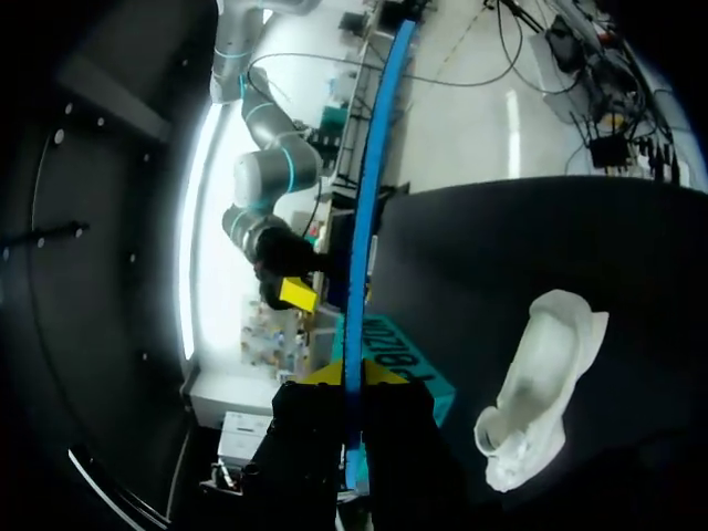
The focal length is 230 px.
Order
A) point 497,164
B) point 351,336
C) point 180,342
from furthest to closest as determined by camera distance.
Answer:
point 180,342
point 497,164
point 351,336

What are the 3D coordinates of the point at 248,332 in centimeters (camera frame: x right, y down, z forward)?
(-157.9, 90.8, 312.8)

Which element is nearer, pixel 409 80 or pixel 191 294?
pixel 409 80

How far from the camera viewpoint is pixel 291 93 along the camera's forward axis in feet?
7.766

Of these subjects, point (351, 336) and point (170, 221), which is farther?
point (170, 221)

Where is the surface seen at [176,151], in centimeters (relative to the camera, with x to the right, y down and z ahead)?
(-239.9, -161.5, 213.8)

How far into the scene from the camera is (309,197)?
292.1cm

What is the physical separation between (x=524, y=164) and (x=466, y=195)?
98.9cm

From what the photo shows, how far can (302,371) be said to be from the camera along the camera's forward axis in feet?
9.872

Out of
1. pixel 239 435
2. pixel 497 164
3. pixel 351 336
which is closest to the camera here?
pixel 351 336

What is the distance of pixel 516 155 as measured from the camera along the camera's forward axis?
1.013m

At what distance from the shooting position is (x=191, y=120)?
209.7cm

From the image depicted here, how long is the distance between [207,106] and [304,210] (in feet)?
7.144

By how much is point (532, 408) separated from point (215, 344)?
3904 millimetres

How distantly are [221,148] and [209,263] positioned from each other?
5.257 feet

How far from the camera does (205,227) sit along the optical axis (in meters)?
2.678

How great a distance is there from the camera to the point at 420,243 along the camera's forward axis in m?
0.601

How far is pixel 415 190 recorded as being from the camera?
2.211 metres

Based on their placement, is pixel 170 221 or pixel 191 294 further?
pixel 191 294

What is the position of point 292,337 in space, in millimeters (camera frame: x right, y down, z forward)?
(-910, 975, 3234)

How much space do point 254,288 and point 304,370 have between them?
1.303m

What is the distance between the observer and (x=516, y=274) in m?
0.302

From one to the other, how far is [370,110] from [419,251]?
3.187m
